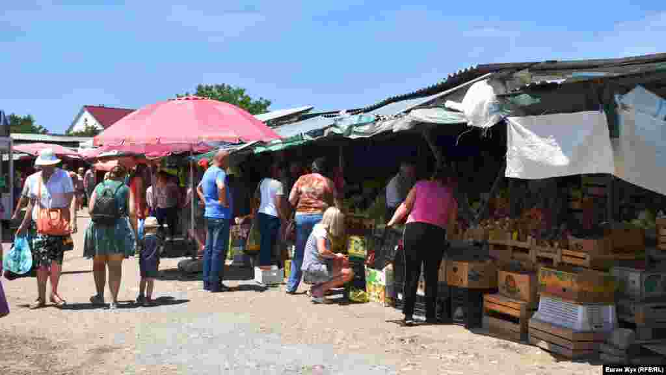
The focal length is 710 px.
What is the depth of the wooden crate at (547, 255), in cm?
713.7
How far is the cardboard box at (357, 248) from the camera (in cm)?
944.5
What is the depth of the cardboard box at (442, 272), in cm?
789.5
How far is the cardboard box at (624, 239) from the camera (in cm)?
674.6
